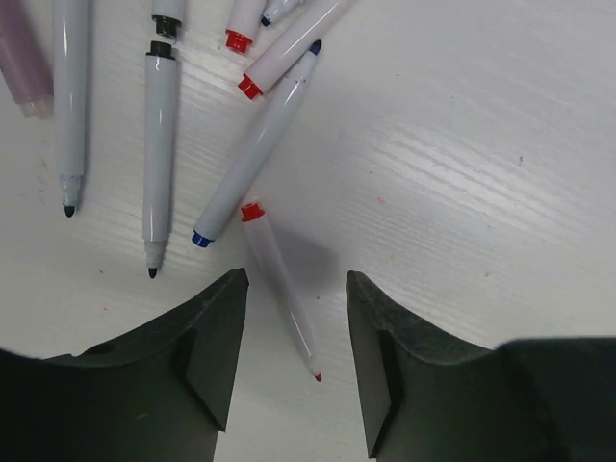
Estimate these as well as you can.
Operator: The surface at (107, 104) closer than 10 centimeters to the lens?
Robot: Nope.
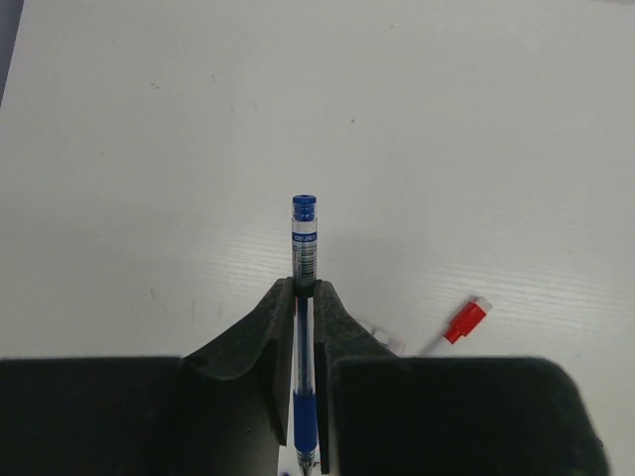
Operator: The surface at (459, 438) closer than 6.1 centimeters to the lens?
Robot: Yep.
